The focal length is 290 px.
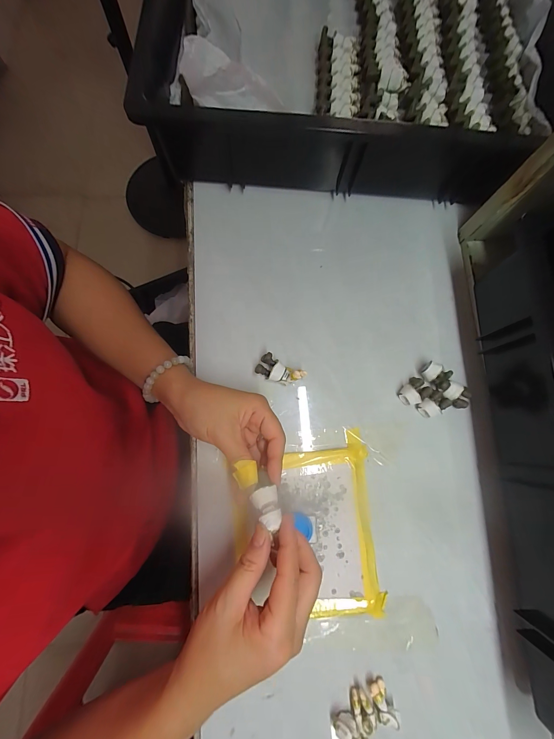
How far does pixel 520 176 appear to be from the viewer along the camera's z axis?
0.912 ft

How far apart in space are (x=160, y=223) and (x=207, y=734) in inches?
70.02

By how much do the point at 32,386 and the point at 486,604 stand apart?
0.436 metres

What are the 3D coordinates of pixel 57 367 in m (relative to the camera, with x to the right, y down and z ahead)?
(-0.172, -0.001, 0.230)

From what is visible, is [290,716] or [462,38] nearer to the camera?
[290,716]

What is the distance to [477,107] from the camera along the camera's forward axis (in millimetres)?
317

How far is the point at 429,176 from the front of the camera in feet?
1.119

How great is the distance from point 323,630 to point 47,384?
1.051 ft

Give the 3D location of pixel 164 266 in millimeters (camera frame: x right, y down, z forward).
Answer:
(-634, -581, 1657)

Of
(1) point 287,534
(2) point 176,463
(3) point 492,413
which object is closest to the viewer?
(1) point 287,534

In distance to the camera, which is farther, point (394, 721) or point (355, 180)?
point (355, 180)

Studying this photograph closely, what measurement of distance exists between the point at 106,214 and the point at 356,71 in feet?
5.532

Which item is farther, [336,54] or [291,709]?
[336,54]

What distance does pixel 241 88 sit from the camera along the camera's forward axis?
273mm

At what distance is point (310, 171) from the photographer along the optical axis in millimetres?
343

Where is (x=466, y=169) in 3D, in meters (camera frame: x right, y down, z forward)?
(0.212, -0.224, 0.329)

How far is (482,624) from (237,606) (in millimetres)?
252

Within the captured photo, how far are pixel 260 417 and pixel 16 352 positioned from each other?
0.182 m

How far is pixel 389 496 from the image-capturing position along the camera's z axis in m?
0.304

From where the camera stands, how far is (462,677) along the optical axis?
27.6cm

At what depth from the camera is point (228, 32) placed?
0.340 meters

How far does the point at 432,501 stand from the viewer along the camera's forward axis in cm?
30.4

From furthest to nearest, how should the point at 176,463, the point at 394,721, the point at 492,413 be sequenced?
the point at 176,463, the point at 492,413, the point at 394,721
